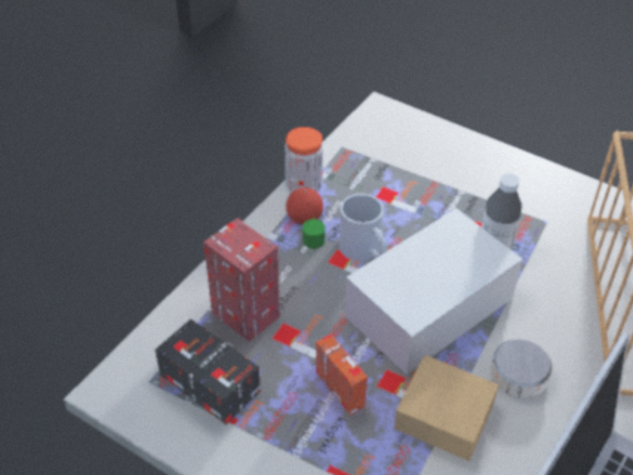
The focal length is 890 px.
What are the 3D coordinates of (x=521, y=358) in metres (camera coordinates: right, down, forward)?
(0.297, 0.175, 1.292)

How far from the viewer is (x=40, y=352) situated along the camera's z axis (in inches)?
86.17

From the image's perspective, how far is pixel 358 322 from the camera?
4.462 feet

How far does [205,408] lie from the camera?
1268 millimetres

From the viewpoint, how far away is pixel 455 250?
135.9 centimetres

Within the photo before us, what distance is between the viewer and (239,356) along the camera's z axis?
125.6 centimetres

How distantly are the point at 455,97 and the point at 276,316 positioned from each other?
1.722m

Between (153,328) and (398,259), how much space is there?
15.23 inches

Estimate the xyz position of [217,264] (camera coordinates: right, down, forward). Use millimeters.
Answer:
(-142, 39, 1283)

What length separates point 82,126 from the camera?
2782mm

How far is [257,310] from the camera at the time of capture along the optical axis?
1319 mm

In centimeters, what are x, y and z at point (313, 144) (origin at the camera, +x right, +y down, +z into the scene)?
(-0.5, -15.7, 150.1)

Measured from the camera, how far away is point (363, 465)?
3.975ft

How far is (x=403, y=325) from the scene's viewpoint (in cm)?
125.8

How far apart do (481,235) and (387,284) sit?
0.597ft
